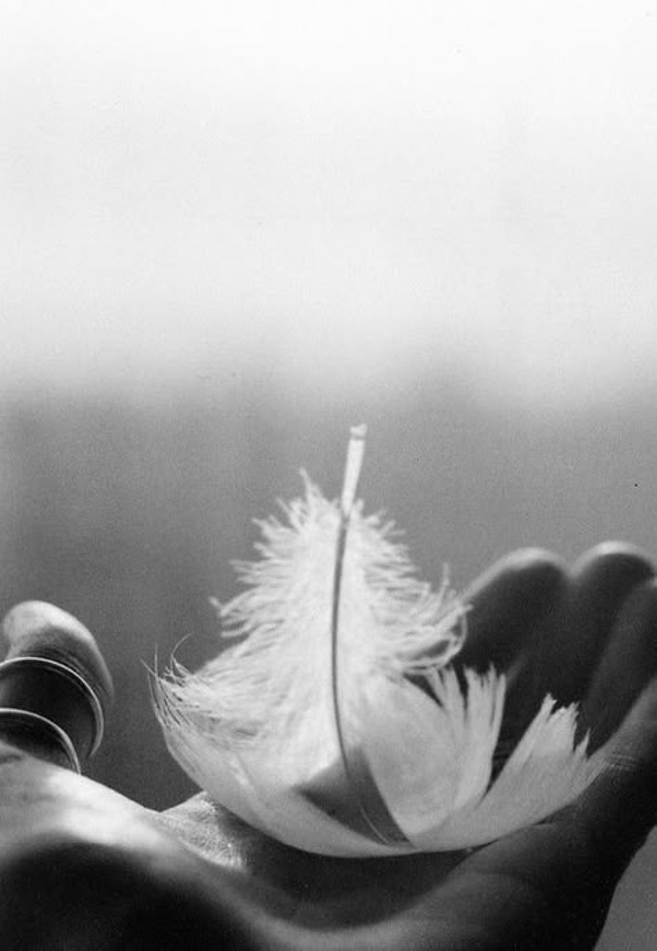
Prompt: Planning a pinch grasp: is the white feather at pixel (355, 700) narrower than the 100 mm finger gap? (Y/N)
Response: Y

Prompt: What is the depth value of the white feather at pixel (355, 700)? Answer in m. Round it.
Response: That's 0.27 m.

